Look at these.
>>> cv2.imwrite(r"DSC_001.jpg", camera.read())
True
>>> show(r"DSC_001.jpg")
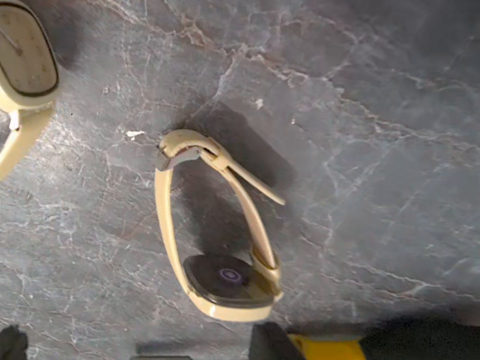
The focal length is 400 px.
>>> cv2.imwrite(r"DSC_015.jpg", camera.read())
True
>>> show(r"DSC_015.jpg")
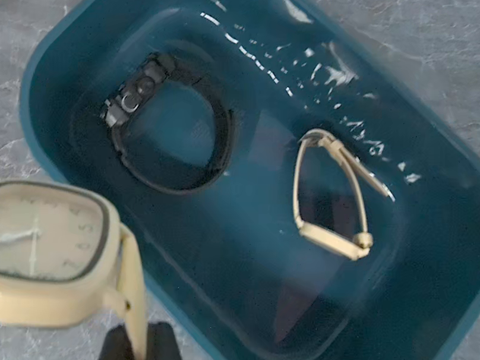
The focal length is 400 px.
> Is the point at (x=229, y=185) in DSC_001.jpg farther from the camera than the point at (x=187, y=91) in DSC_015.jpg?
Nope
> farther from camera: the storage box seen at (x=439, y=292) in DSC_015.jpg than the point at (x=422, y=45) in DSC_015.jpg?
Nope
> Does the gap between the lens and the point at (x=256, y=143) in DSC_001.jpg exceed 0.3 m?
Nope
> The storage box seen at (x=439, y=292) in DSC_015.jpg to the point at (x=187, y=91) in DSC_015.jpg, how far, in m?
0.176 m
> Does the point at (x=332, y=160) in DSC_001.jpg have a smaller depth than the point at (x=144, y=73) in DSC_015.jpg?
Yep
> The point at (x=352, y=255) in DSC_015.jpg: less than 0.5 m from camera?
Yep
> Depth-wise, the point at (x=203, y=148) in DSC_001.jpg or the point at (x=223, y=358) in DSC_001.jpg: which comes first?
The point at (x=203, y=148) in DSC_001.jpg
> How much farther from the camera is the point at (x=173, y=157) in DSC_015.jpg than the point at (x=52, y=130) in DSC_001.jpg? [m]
0.124 m
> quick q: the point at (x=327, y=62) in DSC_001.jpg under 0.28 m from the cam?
Yep
